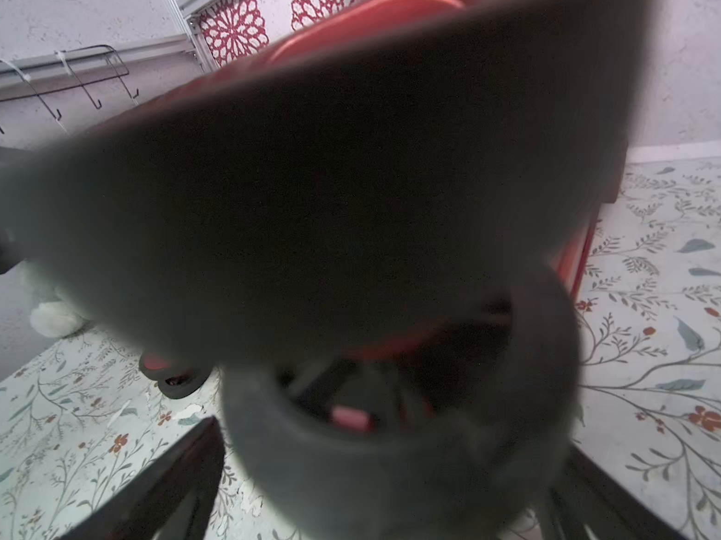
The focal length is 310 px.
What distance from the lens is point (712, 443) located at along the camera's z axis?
0.176 metres

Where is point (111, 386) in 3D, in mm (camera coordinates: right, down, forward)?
(-312, 137, 408)

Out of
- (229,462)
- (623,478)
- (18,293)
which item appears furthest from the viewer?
(18,293)

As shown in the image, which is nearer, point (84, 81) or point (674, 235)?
point (674, 235)

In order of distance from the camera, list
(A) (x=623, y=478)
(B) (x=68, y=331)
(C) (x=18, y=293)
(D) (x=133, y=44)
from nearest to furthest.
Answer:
(A) (x=623, y=478)
(B) (x=68, y=331)
(C) (x=18, y=293)
(D) (x=133, y=44)

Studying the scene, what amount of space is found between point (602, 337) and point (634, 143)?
381 mm

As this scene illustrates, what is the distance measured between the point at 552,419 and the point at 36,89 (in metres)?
0.860

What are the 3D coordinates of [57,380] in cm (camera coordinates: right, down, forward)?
(-42.8, 14.5, 46.2)

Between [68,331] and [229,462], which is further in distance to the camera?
[68,331]

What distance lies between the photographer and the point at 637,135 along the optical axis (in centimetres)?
44.4

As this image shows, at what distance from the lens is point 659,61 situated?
15.49 inches

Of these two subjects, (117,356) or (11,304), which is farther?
(11,304)

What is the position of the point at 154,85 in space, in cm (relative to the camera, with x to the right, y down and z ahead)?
(-46.8, -39.4, 71.9)

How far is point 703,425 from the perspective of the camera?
0.602 ft

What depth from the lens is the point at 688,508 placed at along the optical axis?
161 millimetres

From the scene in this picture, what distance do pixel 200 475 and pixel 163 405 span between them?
327mm

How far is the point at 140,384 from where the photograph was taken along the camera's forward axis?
0.394 meters

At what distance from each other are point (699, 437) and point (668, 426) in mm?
14

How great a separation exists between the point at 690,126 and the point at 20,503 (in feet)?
2.899

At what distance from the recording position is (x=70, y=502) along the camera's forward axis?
29.6 cm

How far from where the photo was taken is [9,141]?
551 mm

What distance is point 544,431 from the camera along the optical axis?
6.3cm

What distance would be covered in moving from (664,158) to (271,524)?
59.9 cm
